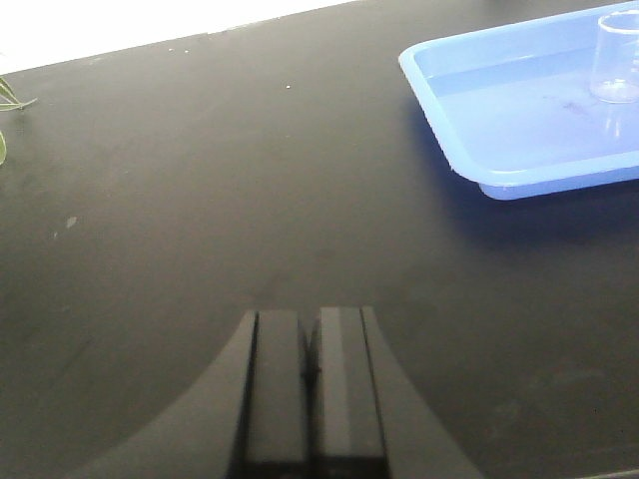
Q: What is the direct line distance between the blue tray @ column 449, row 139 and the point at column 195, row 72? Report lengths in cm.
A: 42.6 cm
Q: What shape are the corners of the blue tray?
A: The tray's corners are rounded.
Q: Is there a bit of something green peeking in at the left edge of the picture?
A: Yes, near the top left
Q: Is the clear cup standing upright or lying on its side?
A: Standing upright
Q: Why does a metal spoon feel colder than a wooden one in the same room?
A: Metal conducts heat away from your hand faster than wood does.
